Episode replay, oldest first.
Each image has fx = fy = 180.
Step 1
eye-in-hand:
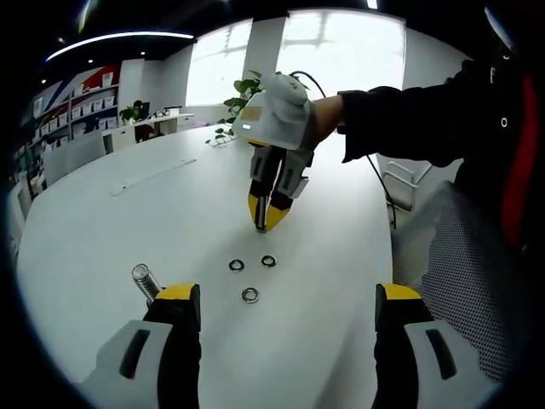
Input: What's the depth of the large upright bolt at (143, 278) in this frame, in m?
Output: 0.105
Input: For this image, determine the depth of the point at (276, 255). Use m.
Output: 0.241
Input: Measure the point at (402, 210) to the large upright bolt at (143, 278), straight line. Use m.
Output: 1.442
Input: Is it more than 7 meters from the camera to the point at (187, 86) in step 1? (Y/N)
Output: N
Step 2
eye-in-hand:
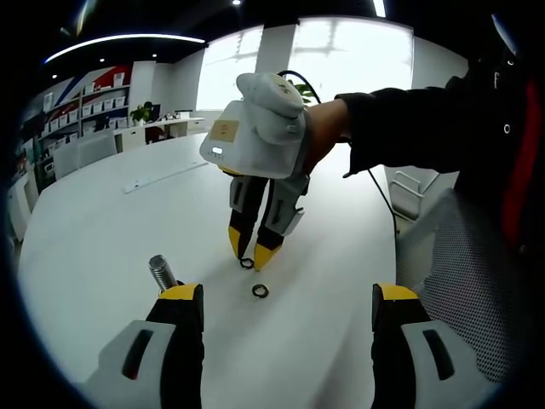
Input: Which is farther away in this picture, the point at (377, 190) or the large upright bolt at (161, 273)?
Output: point at (377, 190)
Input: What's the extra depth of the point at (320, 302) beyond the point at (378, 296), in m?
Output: 0.101
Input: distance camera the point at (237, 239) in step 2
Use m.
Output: 0.211
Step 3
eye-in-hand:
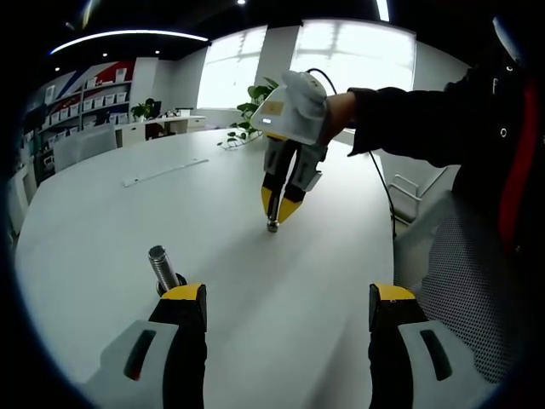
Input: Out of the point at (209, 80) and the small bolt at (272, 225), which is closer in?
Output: small bolt at (272, 225)
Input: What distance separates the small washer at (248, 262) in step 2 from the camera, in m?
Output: 0.229
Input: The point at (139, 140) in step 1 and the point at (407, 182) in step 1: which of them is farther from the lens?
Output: point at (139, 140) in step 1
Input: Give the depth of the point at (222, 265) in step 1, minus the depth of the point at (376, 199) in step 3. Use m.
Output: -0.299
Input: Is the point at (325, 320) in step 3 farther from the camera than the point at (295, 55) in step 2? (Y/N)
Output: N
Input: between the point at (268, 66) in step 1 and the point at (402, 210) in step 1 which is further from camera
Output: point at (268, 66) in step 1
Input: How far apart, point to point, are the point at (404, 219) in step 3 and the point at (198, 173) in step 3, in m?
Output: 1.331
